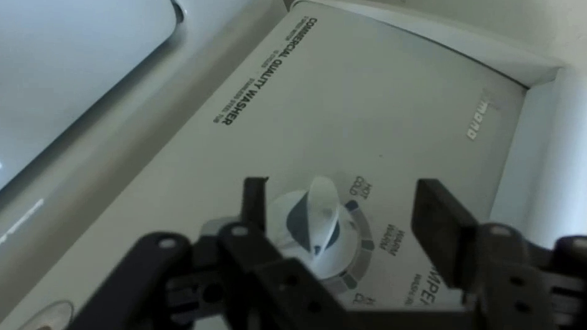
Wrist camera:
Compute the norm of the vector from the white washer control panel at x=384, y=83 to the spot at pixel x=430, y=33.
1.9 inches

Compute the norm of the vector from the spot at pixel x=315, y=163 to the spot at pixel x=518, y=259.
4.4 inches

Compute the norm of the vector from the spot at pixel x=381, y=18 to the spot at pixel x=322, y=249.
6.5 inches

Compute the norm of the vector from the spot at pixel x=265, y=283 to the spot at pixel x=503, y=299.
1.8 inches

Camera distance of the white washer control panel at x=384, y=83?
9.7 inches

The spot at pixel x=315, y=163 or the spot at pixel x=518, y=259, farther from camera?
The spot at pixel x=315, y=163

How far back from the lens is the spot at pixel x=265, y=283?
3.7 inches

